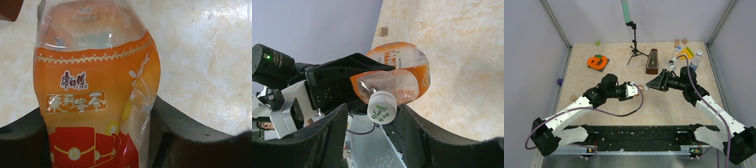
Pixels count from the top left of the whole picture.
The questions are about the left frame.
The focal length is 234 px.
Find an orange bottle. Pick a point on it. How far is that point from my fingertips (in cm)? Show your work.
Where the fingertips would meet: pixel (105, 86), depth ≈ 14.9 cm
Orange bottle: pixel (95, 88), depth ≈ 8.3 cm
Ahead = object depth - fingertip depth = 8.3 - 14.9 = -6.6 cm
Right of the fingertips ≈ -0.4 cm
Down from the fingertips ≈ -0.8 cm
Distance = √(ahead² + right² + down²) = √((-6.6)² + (-0.4)² + (-0.8)²) = 6.7 cm
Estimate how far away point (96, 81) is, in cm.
8.4
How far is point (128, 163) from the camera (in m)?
0.09
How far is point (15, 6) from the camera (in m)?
0.40
